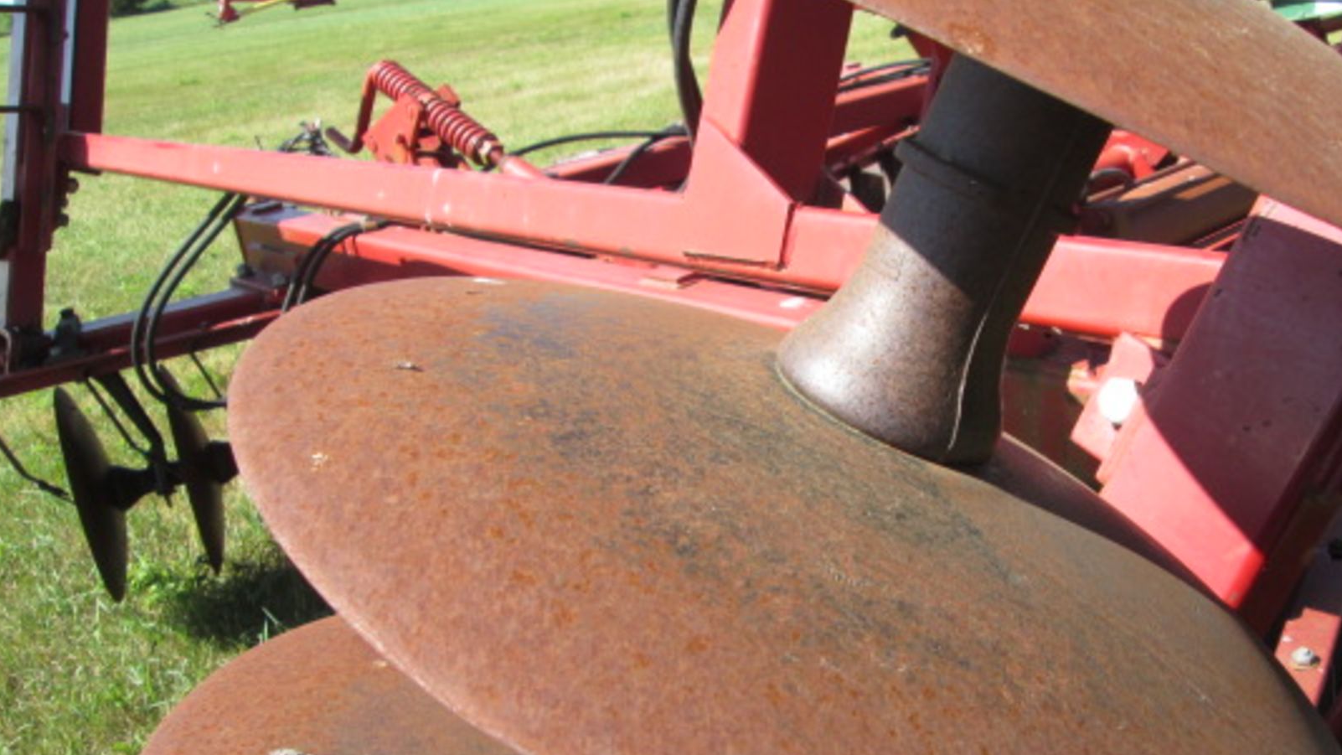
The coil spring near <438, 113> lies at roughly 4.519 m from the camera.
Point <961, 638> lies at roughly 2.148 m from the camera.
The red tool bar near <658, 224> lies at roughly 3.152 m from the camera.
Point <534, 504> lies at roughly 2.131 m from the camera.
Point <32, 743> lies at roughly 3.779 m from the camera.
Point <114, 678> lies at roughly 3.964 m from the camera.
